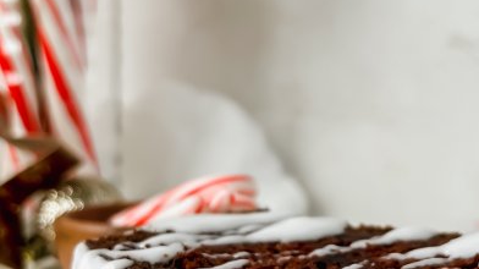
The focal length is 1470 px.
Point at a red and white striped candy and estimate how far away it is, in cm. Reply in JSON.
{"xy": [193, 201], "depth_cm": 40.4}
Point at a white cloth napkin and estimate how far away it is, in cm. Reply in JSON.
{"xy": [201, 146], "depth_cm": 47.1}
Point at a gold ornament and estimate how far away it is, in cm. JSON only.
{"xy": [70, 203], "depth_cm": 43.0}
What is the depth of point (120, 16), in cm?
48.9
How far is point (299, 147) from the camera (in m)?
0.464
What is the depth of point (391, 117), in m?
0.445
